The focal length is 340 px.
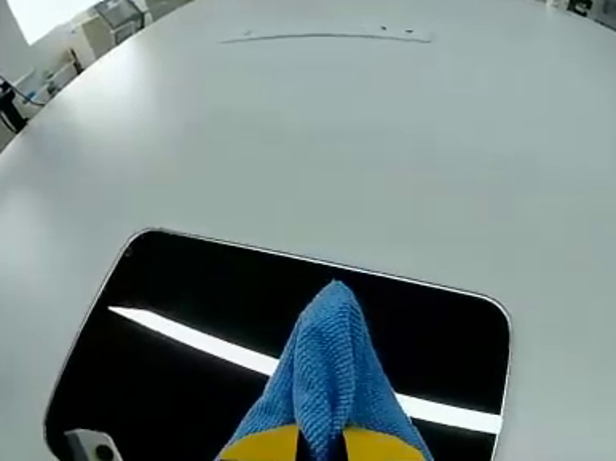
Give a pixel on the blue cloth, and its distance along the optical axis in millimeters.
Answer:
[329, 353], 102 millimeters

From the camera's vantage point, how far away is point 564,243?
0.159m

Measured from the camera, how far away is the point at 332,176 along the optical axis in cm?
21.4

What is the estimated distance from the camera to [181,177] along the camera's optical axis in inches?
9.48

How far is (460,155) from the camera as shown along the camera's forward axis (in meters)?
0.213

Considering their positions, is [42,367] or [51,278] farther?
[51,278]

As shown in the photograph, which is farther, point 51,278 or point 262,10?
point 262,10

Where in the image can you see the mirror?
(173, 369)

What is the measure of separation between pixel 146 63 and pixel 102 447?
57.5 cm

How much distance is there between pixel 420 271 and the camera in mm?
161

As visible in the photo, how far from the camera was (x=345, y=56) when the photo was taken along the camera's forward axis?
1.122ft

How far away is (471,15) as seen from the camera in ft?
1.444

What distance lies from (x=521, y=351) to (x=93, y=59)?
4710 millimetres

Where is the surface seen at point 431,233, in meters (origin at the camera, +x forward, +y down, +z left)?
(0.175, 0.000, -0.068)

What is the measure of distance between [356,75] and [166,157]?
7.57 inches

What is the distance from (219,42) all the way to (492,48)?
393 millimetres

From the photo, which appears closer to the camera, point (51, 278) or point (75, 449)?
point (75, 449)

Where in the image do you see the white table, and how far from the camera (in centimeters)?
[412,130], 23.7 centimeters

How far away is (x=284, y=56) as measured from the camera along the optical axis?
365 millimetres

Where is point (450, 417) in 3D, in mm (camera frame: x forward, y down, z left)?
(113, 74, -59)
